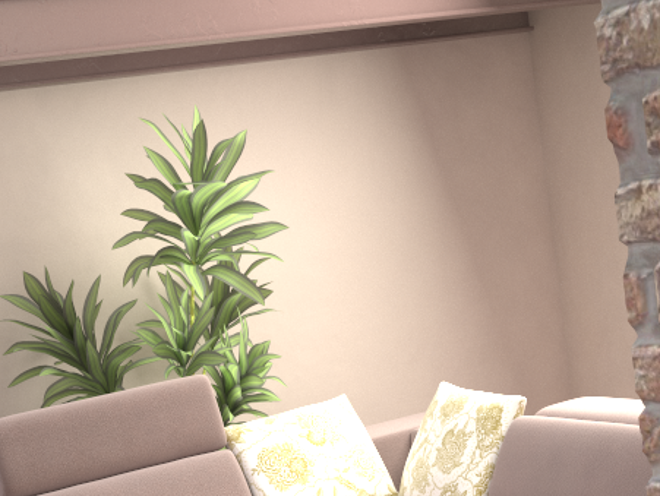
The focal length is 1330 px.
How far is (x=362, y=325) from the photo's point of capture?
5.82 metres

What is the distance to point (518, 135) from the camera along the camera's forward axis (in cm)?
625

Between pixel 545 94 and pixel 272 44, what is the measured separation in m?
1.34

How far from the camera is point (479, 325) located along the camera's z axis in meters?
6.11

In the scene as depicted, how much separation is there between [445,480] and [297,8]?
1.78 m

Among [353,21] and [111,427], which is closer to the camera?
[111,427]

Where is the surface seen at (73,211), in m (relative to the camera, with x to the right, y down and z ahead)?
(-0.98, -0.13, 5.24)

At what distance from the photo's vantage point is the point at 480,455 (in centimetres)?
418

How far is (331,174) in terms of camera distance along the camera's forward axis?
19.0 feet

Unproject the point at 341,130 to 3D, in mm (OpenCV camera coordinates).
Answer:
(49, -474, 5820)

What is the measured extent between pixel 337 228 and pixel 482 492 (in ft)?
6.25

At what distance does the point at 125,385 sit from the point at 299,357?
786mm

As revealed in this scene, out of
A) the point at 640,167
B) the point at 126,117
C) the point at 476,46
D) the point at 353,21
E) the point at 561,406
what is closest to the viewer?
the point at 640,167

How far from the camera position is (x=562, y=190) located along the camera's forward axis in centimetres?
622

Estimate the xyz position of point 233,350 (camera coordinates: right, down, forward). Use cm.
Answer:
(-40, 42, 552)

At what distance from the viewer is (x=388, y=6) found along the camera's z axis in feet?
16.8

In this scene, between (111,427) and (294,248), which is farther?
(294,248)

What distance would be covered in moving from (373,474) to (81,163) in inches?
67.8

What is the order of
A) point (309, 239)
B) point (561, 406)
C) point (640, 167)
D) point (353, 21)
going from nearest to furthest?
point (640, 167), point (561, 406), point (353, 21), point (309, 239)

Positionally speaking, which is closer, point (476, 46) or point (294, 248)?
point (294, 248)

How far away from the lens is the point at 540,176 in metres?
6.31

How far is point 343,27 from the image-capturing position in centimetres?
500

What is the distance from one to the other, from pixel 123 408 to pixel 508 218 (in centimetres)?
248
